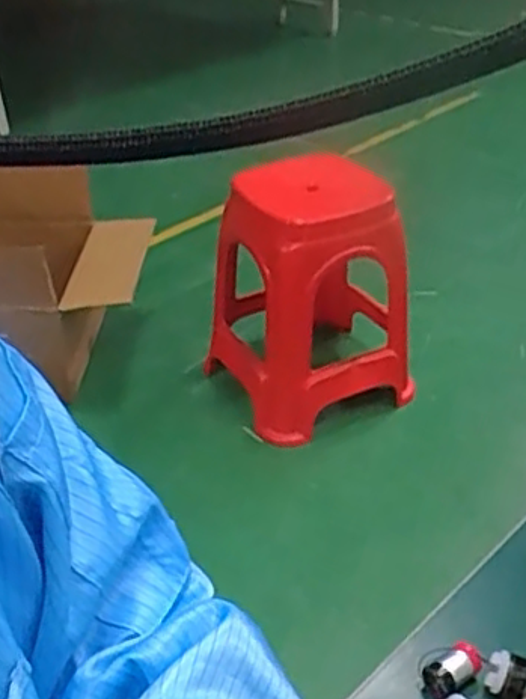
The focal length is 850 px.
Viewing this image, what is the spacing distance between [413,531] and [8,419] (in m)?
1.28

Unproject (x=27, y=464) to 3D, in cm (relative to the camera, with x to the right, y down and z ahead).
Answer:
(-7.7, 3.8, 27.9)

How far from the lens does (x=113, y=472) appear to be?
35.5 centimetres

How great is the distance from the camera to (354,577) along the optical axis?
57.23 inches

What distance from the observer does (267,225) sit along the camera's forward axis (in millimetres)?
1559

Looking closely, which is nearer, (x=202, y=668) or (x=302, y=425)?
(x=202, y=668)

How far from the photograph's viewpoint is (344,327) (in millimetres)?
1924

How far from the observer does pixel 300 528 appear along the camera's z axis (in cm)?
157.5

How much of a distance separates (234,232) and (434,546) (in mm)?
694

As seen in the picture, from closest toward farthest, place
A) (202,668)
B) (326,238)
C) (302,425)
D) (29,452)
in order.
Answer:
1. (29,452)
2. (202,668)
3. (326,238)
4. (302,425)

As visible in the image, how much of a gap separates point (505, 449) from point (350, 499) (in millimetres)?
328

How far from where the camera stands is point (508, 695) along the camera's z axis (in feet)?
1.32

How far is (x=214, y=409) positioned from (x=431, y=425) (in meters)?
0.45

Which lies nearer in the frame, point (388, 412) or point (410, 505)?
point (410, 505)

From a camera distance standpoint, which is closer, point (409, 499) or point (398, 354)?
point (409, 499)

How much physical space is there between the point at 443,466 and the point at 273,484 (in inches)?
12.95

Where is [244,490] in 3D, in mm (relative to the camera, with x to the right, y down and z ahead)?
(-36, 280, 1677)

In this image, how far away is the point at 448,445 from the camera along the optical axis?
167.0 cm

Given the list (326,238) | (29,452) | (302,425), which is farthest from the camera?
(302,425)

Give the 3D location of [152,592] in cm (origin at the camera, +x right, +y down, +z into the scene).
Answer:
(-4.6, 10.3, 35.5)

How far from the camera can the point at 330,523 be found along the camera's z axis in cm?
155.7

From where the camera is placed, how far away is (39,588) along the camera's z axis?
28.9 cm

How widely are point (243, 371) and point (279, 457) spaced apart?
186 mm
